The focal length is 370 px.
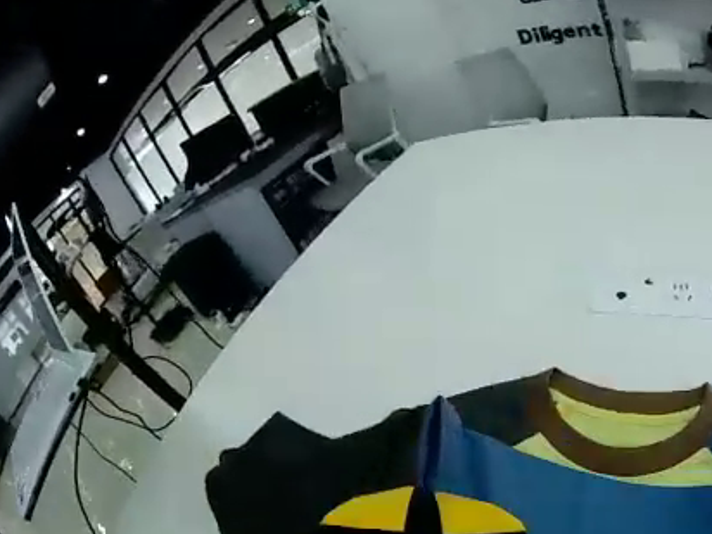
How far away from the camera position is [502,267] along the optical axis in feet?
1.197

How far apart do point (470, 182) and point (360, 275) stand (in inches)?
10.16

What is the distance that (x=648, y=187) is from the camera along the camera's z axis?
36.3 centimetres

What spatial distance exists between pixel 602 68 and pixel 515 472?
2.396 metres

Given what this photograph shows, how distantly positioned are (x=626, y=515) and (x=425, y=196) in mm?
548

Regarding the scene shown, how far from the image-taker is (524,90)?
155.1 cm

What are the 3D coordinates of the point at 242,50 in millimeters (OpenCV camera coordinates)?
(-1231, -2237, 3147)

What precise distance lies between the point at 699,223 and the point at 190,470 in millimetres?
636

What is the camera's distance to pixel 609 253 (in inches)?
12.06

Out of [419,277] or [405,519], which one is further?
[419,277]

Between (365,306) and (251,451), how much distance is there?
204 mm

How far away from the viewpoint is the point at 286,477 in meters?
0.263

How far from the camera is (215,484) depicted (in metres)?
0.291

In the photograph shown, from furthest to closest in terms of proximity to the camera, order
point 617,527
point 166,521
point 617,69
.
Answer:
point 617,69 > point 166,521 > point 617,527

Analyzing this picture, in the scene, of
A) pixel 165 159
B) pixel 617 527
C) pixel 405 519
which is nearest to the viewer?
pixel 405 519

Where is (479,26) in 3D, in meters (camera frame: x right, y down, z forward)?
(0.680, -1.556, 1.842)

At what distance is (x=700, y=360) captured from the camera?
0.558 feet

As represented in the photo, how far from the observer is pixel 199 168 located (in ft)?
7.650

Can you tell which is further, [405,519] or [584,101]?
[584,101]

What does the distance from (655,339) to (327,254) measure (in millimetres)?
472

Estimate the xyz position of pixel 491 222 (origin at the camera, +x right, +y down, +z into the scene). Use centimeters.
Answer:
(17.4, -6.2, 45.0)

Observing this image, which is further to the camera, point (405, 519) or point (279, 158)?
point (279, 158)

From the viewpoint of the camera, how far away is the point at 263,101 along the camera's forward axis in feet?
10.191
